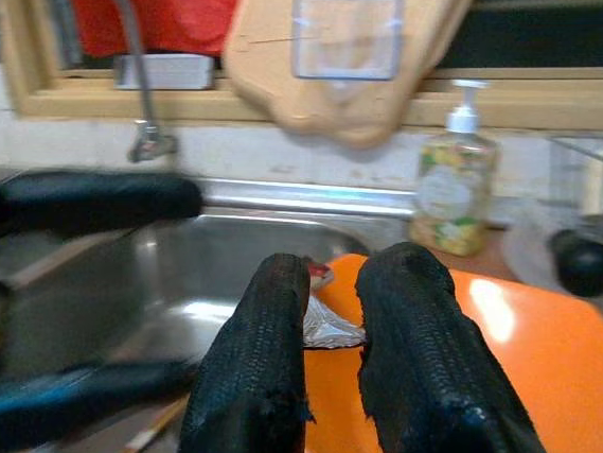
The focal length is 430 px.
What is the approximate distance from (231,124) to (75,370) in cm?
56.4

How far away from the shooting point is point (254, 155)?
64.6 cm

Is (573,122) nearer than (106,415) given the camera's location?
No

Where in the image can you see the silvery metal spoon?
(330, 320)

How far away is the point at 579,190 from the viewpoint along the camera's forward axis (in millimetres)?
460

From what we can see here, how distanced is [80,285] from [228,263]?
0.611 ft

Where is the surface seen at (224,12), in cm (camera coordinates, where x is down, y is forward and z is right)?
(-30.9, 61.1, -11.2)

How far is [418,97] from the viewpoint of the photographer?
22.34 inches

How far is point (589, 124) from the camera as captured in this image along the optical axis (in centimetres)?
52.0

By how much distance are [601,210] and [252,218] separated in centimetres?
39.8

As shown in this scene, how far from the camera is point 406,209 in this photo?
1.870ft

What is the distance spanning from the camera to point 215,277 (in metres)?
0.608

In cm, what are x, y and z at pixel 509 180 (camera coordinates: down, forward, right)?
(-5.9, 55.5, 27.1)

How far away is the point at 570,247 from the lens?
0.350 metres

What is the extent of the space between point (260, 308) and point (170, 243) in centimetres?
55.1

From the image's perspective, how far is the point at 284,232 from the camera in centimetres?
56.2

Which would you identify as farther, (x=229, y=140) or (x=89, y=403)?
(x=229, y=140)

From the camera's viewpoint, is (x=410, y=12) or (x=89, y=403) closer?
(x=89, y=403)
